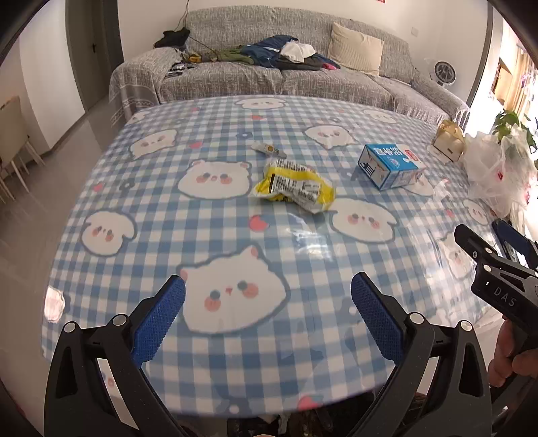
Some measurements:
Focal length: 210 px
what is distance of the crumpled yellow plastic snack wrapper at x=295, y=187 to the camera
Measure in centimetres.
24.4 centimetres.
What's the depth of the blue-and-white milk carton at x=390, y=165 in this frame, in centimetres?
24.8 centimetres.
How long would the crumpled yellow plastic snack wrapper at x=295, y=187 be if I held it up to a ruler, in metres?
0.092 metres.
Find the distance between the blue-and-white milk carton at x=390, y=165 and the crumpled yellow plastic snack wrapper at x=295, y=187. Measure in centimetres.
14.4 centimetres.
